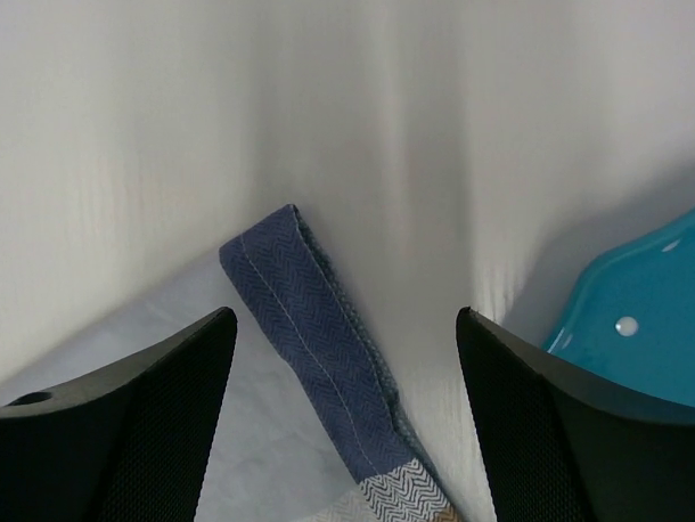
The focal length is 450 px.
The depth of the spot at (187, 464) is 11 centimetres.
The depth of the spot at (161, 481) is 9 centimetres.
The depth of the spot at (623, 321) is 16 centimetres.
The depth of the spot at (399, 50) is 18 centimetres.
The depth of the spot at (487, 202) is 18 centimetres.
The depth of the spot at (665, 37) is 17 centimetres.
